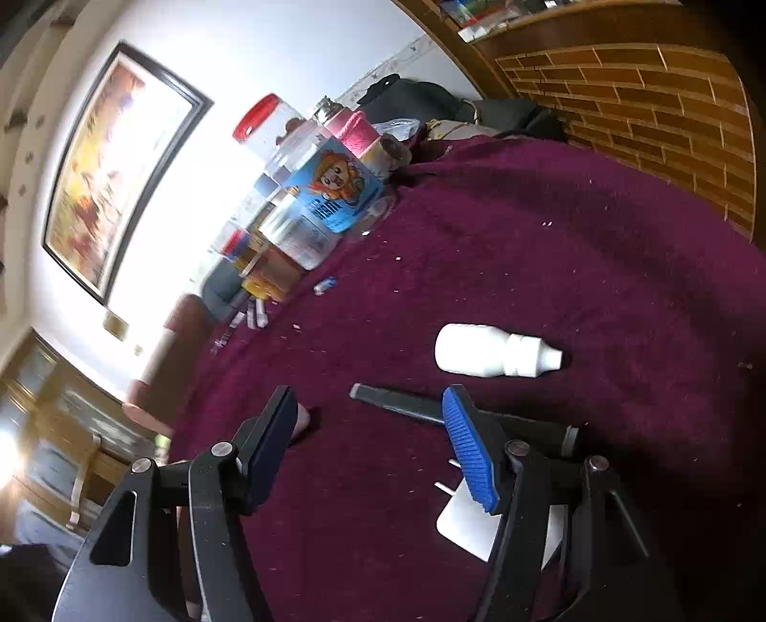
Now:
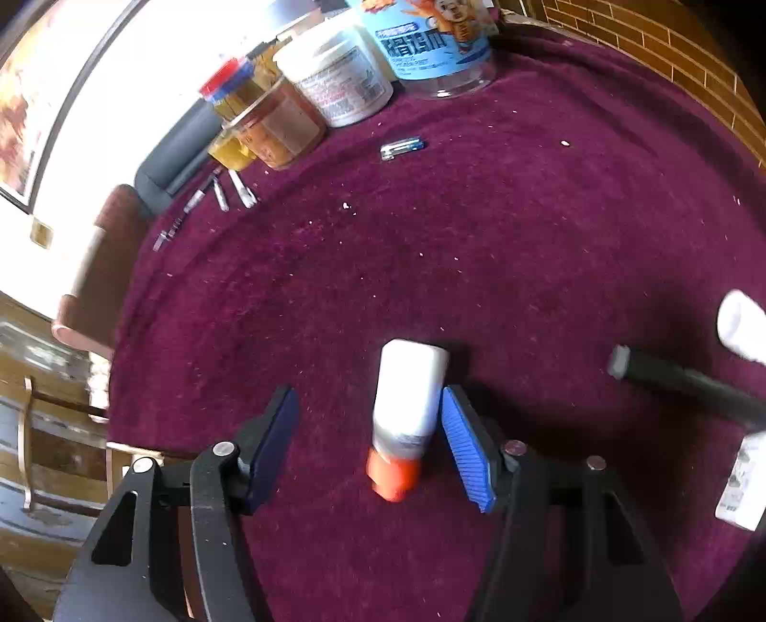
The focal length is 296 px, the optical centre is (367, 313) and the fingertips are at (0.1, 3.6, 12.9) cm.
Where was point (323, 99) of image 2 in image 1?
[292, 254]
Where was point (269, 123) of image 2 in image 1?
[264, 274]
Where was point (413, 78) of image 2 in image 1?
[338, 231]
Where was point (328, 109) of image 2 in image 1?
[297, 259]
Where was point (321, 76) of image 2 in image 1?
[285, 241]
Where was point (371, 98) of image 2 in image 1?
[321, 249]
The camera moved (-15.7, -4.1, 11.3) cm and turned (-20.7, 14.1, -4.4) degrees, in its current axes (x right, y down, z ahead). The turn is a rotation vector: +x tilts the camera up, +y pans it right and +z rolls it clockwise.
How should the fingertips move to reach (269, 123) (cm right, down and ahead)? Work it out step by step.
In image 1: (264, 274)
Lens distortion: too large to triangulate
Depth: about 23.4 cm
Right of the camera: about -9.6 cm
Down from the camera: about -18.6 cm
From the fingertips = (right, down, depth) - fingertips = (-9.6, -18.6, 23.4) - (0.1, 3.6, 12.9) = (-9.7, -22.2, 10.5) cm
Between the fingers? no
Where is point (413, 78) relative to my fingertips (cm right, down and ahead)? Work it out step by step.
In image 1: (338, 231)
Lens distortion: too large to triangulate
Depth: about 20.1 cm
Right of the camera: about 4.2 cm
Down from the camera: about -21.1 cm
From the fingertips = (right, down, depth) - fingertips = (4.2, -21.1, 20.1) - (0.1, 3.6, 12.9) = (4.1, -24.7, 7.2) cm
Between the fingers? no
